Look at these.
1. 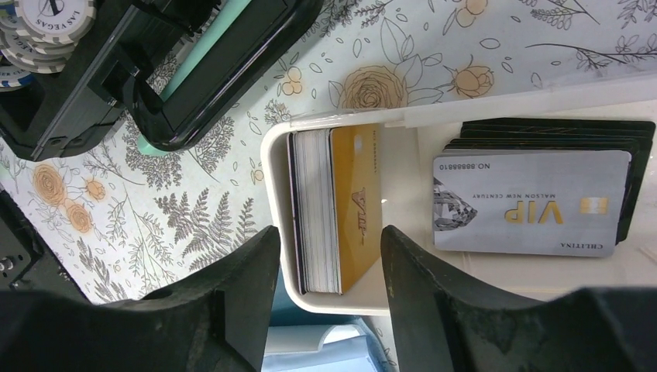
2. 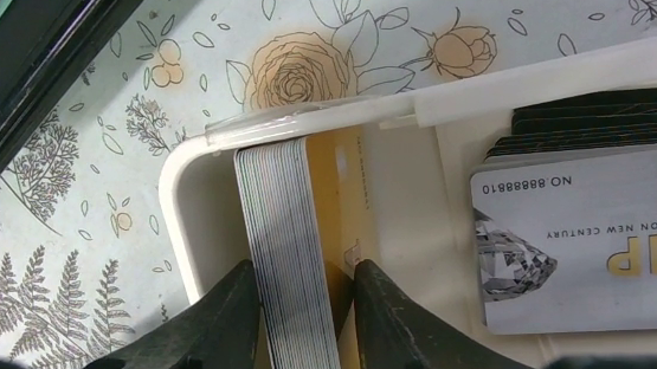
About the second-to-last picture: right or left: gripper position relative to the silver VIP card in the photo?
left
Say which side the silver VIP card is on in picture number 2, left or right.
right
